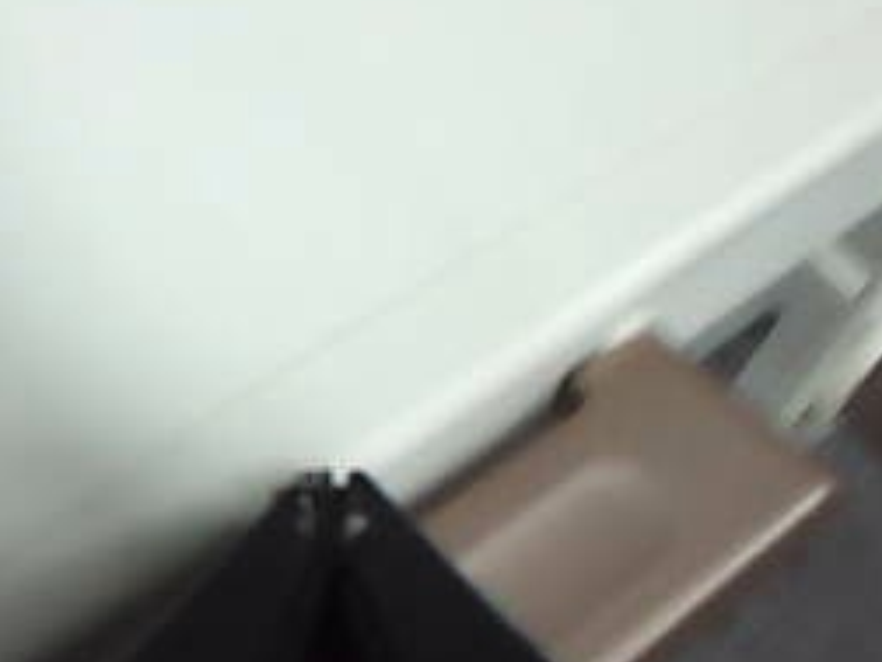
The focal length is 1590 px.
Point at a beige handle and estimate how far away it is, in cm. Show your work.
Location: (638, 537)
Opposite edges: (549, 418), (712, 596)
Size in pixels = √((712 - 549)² + (596 - 418)²) = 241 px
Physical size ≈ 2.4 cm
Depth = focal length × physical size / size in pixels = 1590 × 2.4 / 241 = 15.8 cm
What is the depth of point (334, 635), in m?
0.110
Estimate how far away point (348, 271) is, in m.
0.162
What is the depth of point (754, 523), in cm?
16.2
